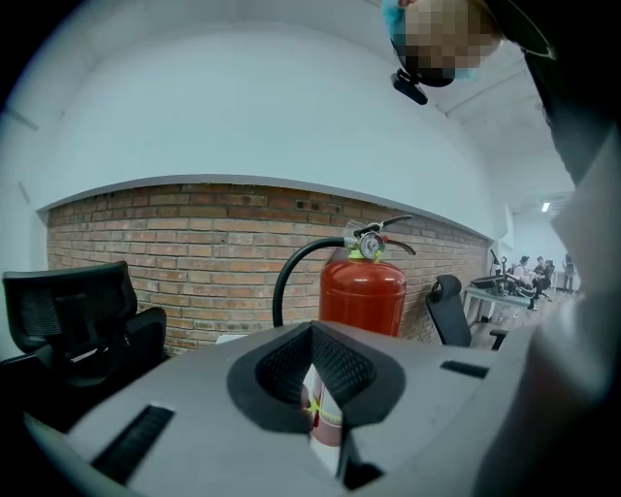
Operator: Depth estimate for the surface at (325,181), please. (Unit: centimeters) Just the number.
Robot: 55.2
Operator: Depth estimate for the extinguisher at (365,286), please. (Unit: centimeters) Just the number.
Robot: 16.1
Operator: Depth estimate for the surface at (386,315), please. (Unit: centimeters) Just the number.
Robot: 15.7
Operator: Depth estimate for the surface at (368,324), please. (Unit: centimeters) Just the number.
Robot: 15.8
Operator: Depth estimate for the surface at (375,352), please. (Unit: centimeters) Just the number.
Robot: 6.1
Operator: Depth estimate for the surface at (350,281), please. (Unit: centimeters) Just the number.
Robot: 16.8
